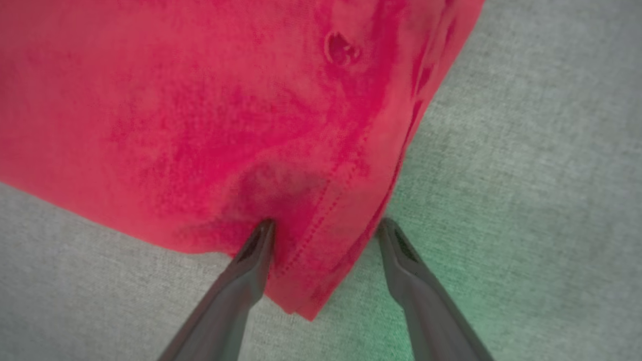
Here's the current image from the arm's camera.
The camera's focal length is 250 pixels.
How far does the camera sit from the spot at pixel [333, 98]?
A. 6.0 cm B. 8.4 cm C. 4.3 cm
B
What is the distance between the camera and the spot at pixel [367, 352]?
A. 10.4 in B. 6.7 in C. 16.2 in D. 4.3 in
D
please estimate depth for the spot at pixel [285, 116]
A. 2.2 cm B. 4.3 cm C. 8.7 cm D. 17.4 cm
C
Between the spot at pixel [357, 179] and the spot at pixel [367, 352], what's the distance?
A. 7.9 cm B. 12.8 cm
A
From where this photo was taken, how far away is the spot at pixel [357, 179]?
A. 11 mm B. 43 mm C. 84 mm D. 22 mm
C
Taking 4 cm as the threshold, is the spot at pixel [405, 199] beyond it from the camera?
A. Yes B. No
A
